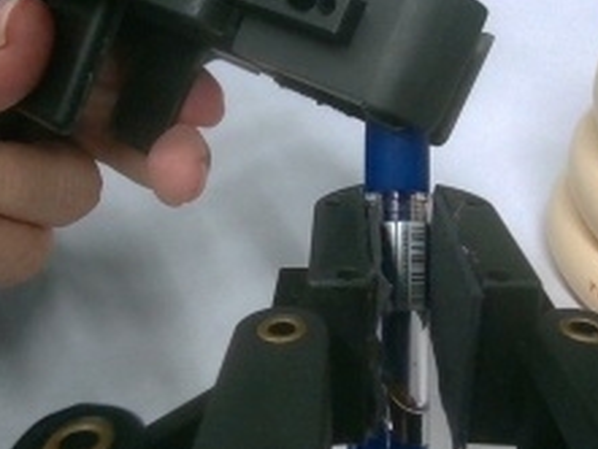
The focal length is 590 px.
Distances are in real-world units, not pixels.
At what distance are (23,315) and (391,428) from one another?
0.204 metres

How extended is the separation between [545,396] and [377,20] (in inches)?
2.45

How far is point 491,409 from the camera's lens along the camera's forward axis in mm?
74

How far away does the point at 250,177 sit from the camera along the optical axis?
0.925ft

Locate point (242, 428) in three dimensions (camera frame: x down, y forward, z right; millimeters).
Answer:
(19, 55, -5)

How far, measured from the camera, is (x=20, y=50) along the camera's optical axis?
116mm

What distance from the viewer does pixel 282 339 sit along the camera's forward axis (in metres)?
0.067

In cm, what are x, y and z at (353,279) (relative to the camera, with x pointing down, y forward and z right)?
(0.7, 7.3, 0.7)

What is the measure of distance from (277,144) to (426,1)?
205 mm

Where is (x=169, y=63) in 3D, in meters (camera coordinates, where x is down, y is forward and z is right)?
(-0.037, 0.136, -0.030)

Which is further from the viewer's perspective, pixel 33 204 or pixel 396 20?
pixel 33 204

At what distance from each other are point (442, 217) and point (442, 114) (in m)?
0.016

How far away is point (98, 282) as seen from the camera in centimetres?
25.1

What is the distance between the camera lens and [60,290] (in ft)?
0.821

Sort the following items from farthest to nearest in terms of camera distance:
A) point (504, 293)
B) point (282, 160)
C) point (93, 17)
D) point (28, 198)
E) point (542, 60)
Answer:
point (542, 60)
point (282, 160)
point (28, 198)
point (93, 17)
point (504, 293)

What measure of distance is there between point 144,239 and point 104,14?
15.8 cm

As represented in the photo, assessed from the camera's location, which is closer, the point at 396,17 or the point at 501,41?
the point at 396,17

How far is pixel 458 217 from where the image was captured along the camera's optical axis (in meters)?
0.085

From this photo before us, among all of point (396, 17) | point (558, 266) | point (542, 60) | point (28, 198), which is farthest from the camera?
point (542, 60)

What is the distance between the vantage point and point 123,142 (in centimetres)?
14.9

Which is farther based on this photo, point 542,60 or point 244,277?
point 542,60

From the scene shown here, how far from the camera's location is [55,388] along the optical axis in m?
0.223

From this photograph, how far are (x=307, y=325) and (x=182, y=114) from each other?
9.1 cm
